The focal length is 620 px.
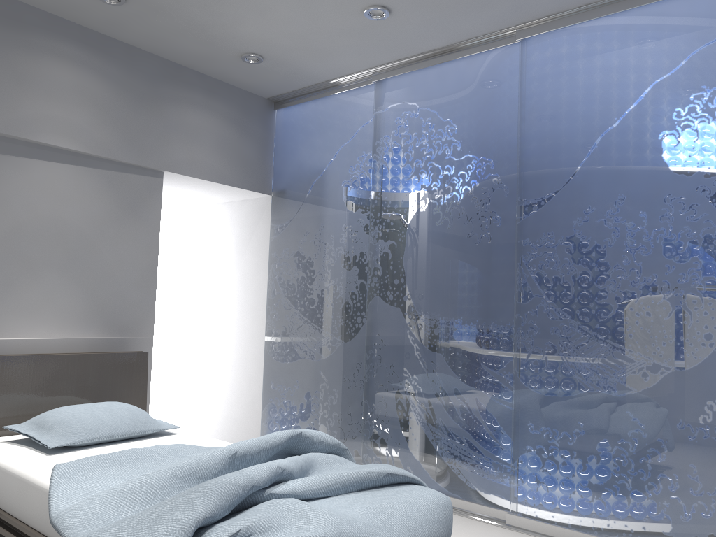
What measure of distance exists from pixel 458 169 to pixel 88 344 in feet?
7.99

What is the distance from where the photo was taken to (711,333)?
276 cm

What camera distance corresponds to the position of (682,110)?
2911 mm

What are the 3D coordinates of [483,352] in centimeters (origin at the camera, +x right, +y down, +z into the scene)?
(71, 47, 351)

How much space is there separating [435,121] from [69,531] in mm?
2968

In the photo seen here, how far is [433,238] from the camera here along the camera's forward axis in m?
3.80

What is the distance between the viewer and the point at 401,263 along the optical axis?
3.94m

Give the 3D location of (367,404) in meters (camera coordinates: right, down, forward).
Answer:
(0.06, 0.88, 4.03)

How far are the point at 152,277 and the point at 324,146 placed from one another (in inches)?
59.8

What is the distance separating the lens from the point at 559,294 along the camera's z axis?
3.23 meters

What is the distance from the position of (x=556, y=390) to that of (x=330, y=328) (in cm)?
167

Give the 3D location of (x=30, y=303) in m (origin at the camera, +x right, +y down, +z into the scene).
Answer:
(-1.84, 0.19, 3.49)

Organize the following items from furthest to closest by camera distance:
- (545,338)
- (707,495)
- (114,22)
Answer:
(114,22) > (545,338) > (707,495)

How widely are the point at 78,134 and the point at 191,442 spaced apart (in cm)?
192

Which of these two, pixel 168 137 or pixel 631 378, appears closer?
pixel 631 378

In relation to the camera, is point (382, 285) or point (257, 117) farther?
point (257, 117)

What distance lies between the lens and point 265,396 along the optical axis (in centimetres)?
470

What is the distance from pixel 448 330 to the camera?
3673 millimetres

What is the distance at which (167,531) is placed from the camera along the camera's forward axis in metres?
1.62

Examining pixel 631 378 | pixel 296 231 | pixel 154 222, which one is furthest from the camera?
pixel 296 231

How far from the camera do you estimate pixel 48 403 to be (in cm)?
333

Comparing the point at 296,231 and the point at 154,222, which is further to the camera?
the point at 296,231

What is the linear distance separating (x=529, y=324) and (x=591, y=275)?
42cm
